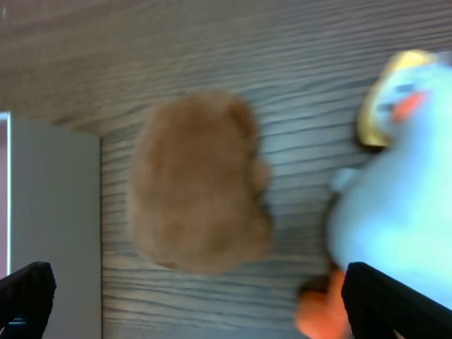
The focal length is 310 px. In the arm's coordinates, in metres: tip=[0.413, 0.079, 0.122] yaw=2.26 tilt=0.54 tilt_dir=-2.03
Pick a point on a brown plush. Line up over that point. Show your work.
Brown plush: at (198, 220)
Where the gripper would land: (222, 245)
Gap right in the picture ≈ -0.010 m
Gap up in the picture ≈ 0.012 m
Picture right, in the arm's axes = (cos(yaw), sin(yaw)) = (cos(2.26), sin(2.26)) = (-0.636, 0.772)
Picture up, in the arm's axes = (-sin(yaw), cos(yaw)) = (-0.772, -0.636)
Move = gap right × picture right + gap up × picture up = -0.010 × (-0.636, 0.772) + 0.012 × (-0.772, -0.636) = (-0.003, -0.015) m
Goal = tip + move = (0.413, 0.079) + (-0.003, -0.015) = (0.410, 0.064) m
Distance to move = √((-0.003)² + (-0.015)²) = 0.015 m
Lined up before the move (within 0.02 m)? 0.015 < 0.02, so yes
